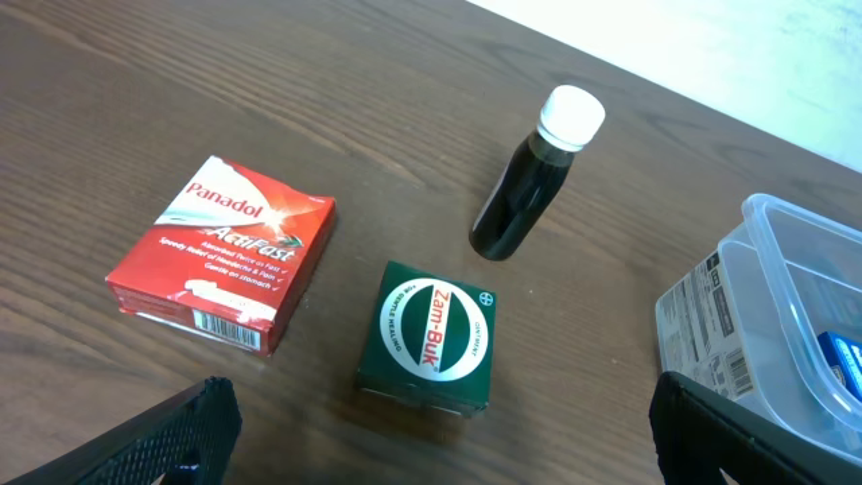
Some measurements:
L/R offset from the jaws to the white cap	right 7.0 cm
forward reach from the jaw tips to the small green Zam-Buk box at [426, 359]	9.0 cm
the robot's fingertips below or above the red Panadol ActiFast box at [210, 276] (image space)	below
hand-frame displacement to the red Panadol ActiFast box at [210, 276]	left 9.8 cm, down 2.6 cm, forward 9.6 cm
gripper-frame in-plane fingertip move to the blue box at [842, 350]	right 26.9 cm, down 11.6 cm
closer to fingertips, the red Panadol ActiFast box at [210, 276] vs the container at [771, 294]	the red Panadol ActiFast box
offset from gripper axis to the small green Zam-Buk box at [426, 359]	left 0.3 cm, down 6.7 cm
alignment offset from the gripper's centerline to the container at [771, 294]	right 16.2 cm, down 4.1 cm
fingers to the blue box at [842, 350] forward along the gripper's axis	15.4 cm
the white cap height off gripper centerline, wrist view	up 3.5 cm
